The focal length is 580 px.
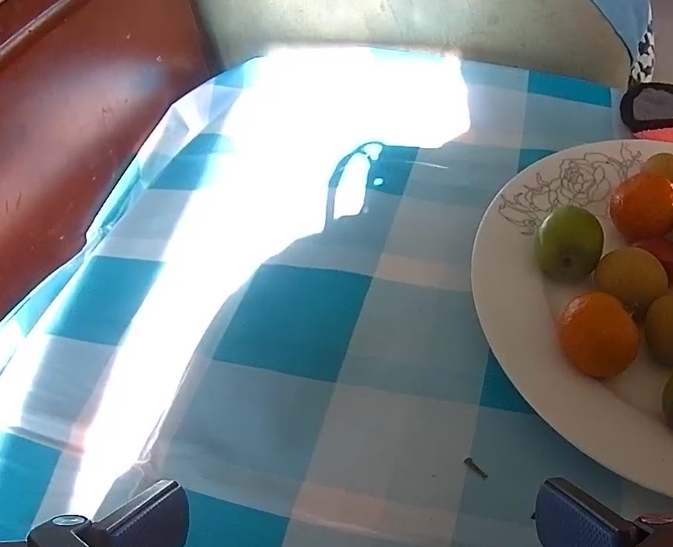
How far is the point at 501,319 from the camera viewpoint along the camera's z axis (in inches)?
8.54

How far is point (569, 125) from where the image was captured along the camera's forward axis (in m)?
0.32

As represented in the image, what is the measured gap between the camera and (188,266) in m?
0.29

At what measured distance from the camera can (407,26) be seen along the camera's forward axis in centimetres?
38.0

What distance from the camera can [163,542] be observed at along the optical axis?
4.55 inches

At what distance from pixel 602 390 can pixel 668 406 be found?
2.7 centimetres

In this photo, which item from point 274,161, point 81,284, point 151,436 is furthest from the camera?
point 274,161

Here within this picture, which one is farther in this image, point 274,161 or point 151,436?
point 274,161

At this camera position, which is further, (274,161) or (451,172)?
(274,161)

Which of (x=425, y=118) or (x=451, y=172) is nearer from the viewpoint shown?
(x=451, y=172)

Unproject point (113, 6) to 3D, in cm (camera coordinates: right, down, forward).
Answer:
(-13.9, -16.9, 32.0)

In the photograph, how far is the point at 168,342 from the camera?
0.26 meters

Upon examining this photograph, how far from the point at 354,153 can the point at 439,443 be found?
183 mm

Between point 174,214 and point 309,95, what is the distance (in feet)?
0.41

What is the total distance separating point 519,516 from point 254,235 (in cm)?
18.6

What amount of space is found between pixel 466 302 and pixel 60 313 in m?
0.21

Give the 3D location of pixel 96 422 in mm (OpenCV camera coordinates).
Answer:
(-105, 62, 234)

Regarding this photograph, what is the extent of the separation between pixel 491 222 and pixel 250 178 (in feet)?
0.48

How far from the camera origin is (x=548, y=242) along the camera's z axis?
22.5cm

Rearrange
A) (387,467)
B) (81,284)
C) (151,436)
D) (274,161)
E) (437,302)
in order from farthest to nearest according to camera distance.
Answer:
(274,161) → (81,284) → (437,302) → (151,436) → (387,467)

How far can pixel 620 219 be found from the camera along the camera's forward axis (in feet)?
0.78

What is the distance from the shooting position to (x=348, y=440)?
0.21 meters

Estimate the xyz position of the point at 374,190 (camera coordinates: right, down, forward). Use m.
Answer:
(0.020, -0.044, 0.303)
